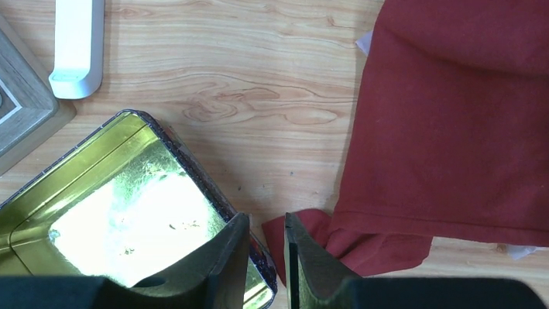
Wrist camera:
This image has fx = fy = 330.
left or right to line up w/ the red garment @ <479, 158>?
Right.
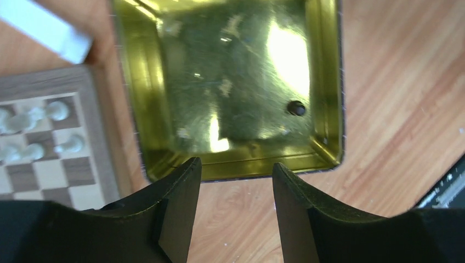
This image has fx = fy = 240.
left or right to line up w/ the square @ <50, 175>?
Left.
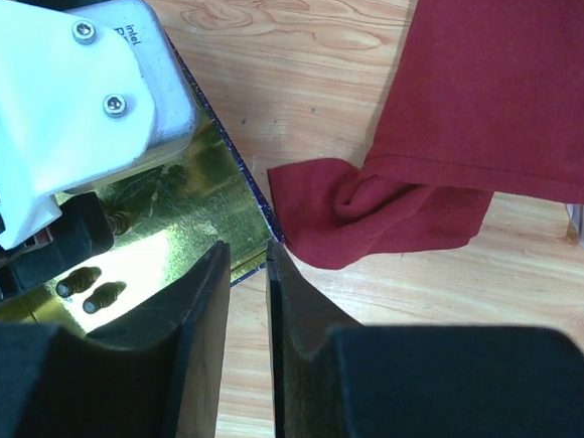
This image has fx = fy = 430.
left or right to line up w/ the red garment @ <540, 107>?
Right.
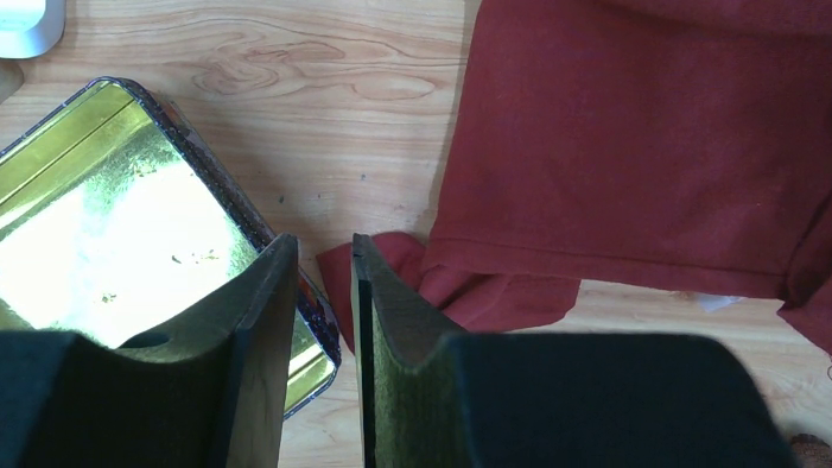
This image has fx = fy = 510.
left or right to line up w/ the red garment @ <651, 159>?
Right.
